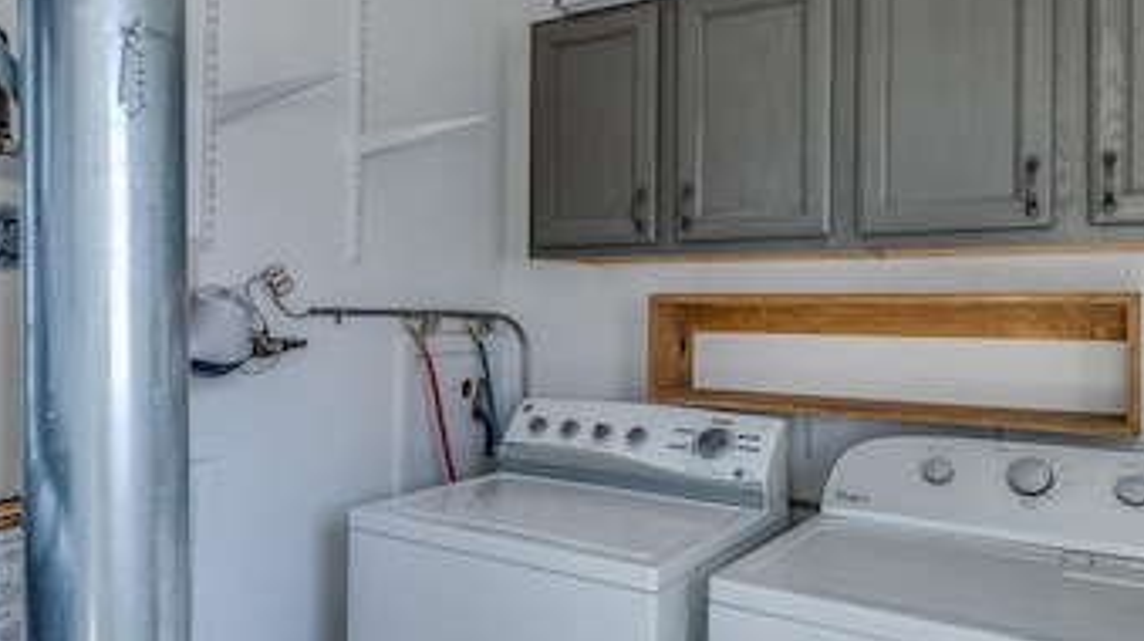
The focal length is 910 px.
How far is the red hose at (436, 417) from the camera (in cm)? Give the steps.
Endpoints: (423, 335), (452, 484)
Physical size ~ 41.3 cm
Size in pixels = sqrt((452 - 423)**2 + (484 - 335)**2) = 152 px
Depth = focal length * physical size / size in pixels = 910 * 41.3 / 152 = 247.3 cm
